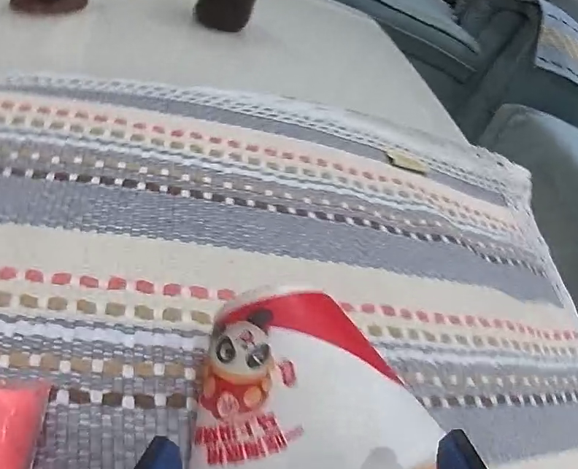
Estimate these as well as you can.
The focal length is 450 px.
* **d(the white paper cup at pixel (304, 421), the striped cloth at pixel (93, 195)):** 16 cm
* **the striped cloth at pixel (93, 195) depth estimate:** 22 cm
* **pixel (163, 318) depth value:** 19 cm
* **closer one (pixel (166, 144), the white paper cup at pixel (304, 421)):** the white paper cup at pixel (304, 421)
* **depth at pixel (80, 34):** 37 cm
